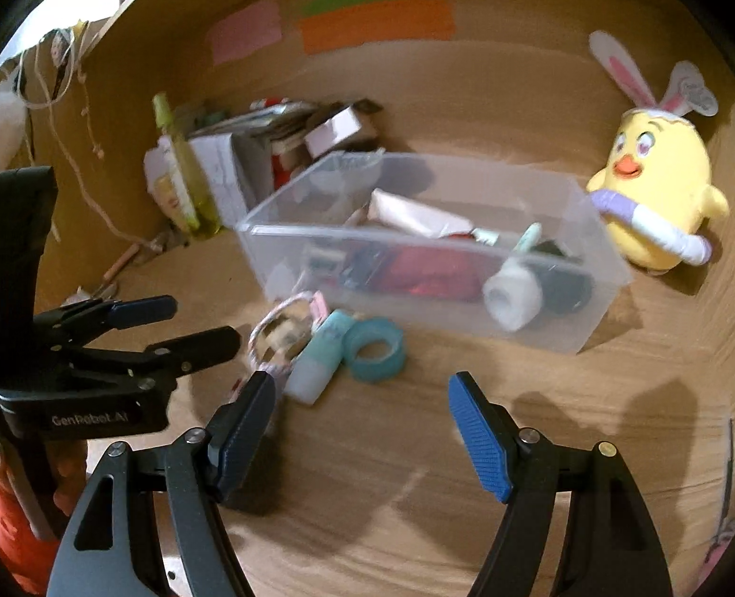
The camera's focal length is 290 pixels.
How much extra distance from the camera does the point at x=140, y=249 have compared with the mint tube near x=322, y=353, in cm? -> Just about 19.2 cm.
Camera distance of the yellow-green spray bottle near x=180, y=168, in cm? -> 28.6 cm or so.
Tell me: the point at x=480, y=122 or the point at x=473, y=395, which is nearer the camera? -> The point at x=473, y=395 is closer to the camera.
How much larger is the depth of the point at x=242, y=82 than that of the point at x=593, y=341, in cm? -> Estimated 18.1 cm.
